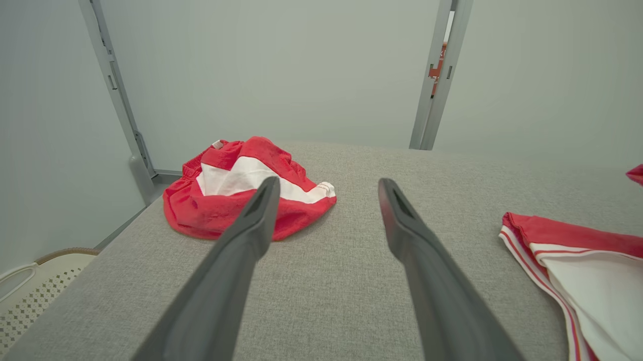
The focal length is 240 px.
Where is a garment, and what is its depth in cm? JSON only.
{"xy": [206, 197], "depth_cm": 25.3}
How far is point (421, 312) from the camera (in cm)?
6.5
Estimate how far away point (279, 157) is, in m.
0.329
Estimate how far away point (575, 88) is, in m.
0.660
